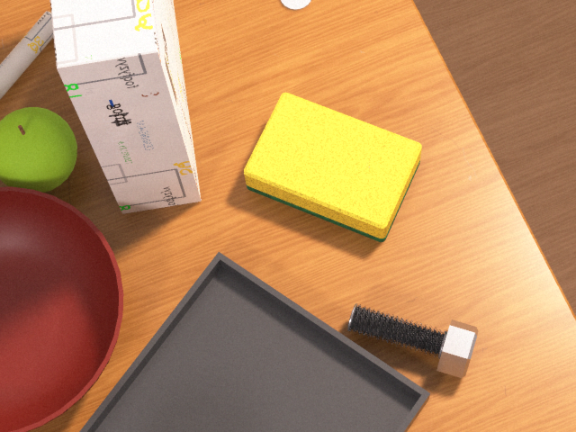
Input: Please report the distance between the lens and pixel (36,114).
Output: 34.1 in
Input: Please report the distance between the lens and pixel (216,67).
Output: 36.6 in
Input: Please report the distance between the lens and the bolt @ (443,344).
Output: 32.3 in
